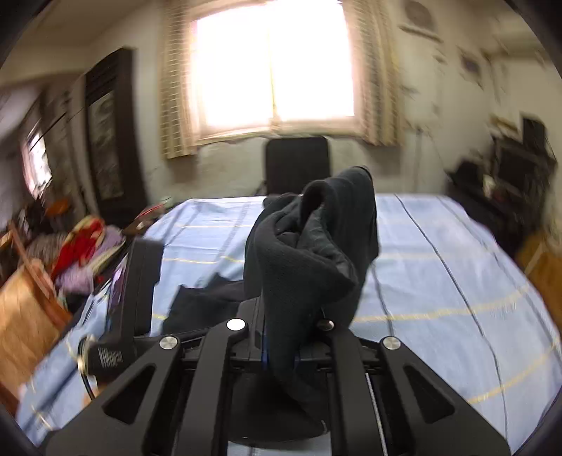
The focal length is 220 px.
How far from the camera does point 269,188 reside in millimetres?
1424

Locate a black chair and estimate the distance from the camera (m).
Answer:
(297, 163), 1.348 m

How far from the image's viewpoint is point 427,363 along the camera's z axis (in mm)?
185

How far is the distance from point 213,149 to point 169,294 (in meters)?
1.30

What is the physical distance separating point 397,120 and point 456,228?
0.90 meters

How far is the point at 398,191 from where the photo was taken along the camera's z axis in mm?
1342

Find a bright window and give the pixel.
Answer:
(274, 66)

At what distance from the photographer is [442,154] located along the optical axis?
1170 mm

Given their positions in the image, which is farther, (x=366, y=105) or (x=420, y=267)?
(x=366, y=105)

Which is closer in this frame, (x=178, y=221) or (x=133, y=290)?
(x=133, y=290)

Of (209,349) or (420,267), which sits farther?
(420,267)

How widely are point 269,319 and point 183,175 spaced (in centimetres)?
170.9

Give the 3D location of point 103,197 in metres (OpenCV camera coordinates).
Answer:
(-1.655, -0.300, 1.515)

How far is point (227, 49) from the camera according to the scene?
3.546 feet

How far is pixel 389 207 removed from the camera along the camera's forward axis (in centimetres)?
61.1

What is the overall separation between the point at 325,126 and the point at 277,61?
1.825 feet

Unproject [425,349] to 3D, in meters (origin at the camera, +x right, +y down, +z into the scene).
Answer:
(0.195, 0.161, 0.205)

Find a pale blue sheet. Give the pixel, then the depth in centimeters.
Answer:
[439,260], 36.7 centimeters

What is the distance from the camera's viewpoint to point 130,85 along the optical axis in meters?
1.12

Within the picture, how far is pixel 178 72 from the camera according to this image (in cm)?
103.2
